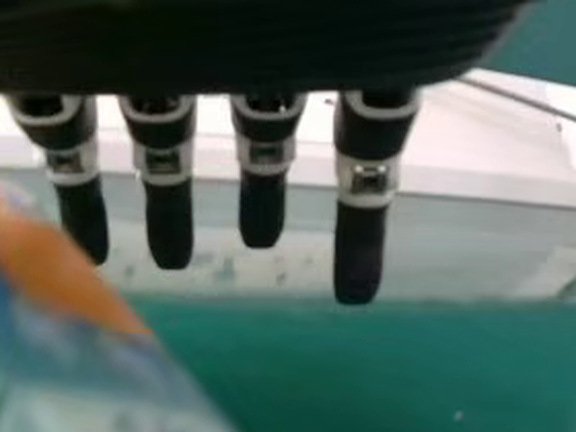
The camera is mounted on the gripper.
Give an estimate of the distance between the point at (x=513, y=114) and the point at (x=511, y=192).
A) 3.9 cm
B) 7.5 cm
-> B)
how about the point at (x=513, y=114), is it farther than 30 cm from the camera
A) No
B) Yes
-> B)
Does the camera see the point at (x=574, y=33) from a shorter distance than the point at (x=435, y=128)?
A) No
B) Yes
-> A)
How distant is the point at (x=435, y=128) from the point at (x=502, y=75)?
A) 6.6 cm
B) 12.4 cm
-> B)
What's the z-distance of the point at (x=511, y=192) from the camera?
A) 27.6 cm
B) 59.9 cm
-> B)
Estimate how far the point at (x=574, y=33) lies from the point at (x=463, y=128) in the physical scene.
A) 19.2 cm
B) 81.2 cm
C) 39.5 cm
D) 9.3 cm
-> A)
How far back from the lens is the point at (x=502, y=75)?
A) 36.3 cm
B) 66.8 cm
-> B)
